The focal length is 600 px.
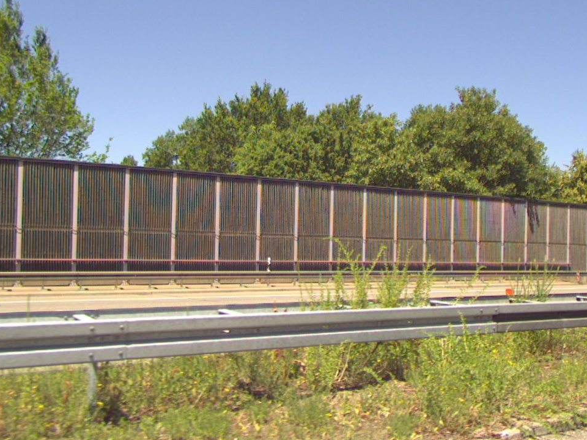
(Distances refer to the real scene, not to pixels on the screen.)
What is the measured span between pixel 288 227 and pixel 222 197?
3629mm

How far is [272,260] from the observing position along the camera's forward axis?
27660 millimetres

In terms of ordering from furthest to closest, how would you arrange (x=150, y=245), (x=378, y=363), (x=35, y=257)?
1. (x=150, y=245)
2. (x=35, y=257)
3. (x=378, y=363)

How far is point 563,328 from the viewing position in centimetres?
792

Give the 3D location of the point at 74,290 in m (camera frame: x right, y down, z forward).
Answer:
(-7.87, 2.45, 21.32)

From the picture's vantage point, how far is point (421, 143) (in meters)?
38.5

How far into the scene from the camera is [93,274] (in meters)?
22.3

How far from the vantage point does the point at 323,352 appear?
19.8 ft

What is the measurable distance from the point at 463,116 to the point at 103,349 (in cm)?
3517

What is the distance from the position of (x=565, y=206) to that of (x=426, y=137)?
31.5 feet

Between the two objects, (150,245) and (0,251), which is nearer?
(0,251)

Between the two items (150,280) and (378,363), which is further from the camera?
(150,280)

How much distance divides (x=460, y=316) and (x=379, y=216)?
24978 millimetres

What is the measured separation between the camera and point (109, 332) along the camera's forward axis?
449 centimetres

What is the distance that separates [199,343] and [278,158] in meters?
40.0

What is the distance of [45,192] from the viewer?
74.1 ft

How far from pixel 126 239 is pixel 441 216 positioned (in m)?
17.4

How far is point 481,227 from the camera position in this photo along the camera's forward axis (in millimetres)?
34699

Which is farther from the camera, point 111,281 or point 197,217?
point 197,217

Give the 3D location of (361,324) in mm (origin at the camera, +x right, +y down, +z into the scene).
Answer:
(637, 951, 5681)

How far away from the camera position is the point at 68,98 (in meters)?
26.9

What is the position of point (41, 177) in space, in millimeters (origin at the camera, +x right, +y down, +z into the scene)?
(-9542, -1532, 22536)

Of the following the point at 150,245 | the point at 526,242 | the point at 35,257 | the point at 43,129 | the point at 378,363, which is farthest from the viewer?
the point at 526,242
